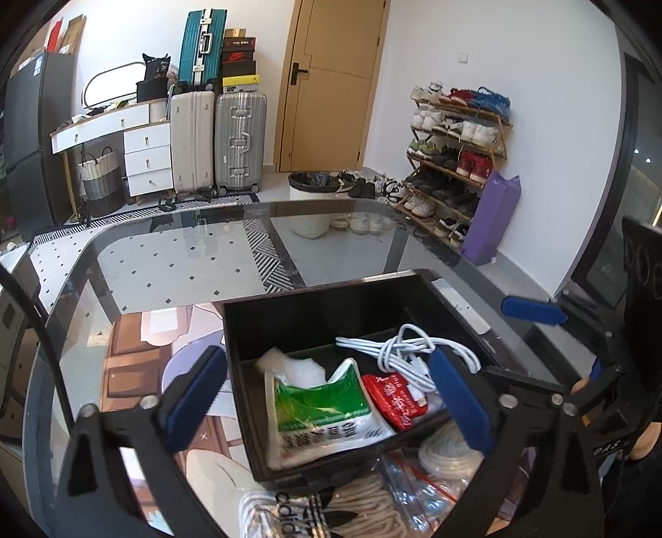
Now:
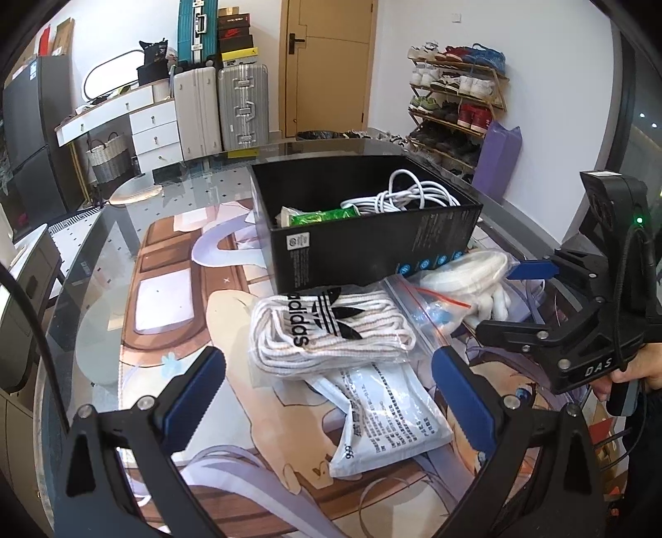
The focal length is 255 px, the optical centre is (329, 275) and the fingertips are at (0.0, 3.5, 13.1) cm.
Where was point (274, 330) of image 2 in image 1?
[264, 535]
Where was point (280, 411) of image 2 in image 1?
out of view
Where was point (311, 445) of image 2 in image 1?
out of view
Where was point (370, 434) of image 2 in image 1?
out of view
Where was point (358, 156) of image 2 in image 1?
[359, 283]
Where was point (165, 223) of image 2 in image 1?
[132, 324]
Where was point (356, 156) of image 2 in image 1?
[357, 283]
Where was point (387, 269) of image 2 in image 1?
[383, 445]
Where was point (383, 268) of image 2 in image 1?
[380, 446]
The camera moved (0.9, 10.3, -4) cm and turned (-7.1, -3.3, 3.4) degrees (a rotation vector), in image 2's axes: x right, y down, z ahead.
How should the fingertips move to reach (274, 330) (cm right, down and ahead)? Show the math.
Match in image 1: (264, 535)
Lens distortion: too large to triangulate
Depth ≈ 13.8 cm
Right of the camera ≈ -3.1 cm
Down from the camera ≈ 3.1 cm
From the fingertips = (right, down, depth) − fingertips = (-3.1, 3.1, 13.8) − (0.0, 3.5, 13.1) = (-3.1, -0.4, 0.7) cm
Between the fingers? maybe
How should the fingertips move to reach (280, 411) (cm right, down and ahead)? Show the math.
Match in image 1: out of view, so can't triangulate
Depth ≈ 13.1 cm
Right of the camera ≈ -2.8 cm
Down from the camera ≈ 8.0 cm
From the fingertips = (right, down, depth) − fingertips = (-2.8, 8.0, 13.1) − (0.0, 3.5, 13.1) = (-2.8, 4.5, 0.0) cm
Between the fingers? no
